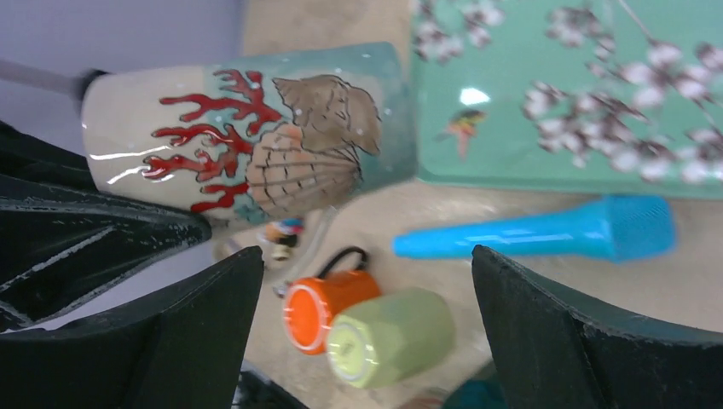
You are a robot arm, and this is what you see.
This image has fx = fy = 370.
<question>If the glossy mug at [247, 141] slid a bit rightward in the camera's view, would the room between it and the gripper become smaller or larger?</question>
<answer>smaller</answer>
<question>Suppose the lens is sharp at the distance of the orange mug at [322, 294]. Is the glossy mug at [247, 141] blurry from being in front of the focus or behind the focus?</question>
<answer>in front of the focus</answer>
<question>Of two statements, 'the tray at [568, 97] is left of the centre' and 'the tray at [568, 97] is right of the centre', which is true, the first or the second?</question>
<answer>the second</answer>
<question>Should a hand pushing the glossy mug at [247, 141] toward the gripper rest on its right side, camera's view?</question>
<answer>no</answer>
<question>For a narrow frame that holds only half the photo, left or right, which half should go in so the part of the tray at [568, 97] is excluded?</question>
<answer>left</answer>
